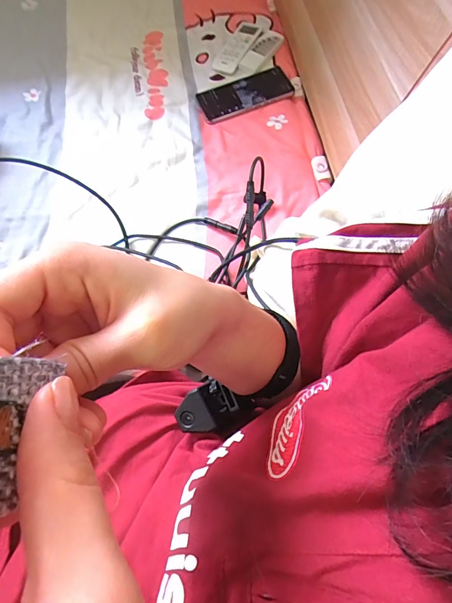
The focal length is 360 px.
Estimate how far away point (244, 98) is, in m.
0.640
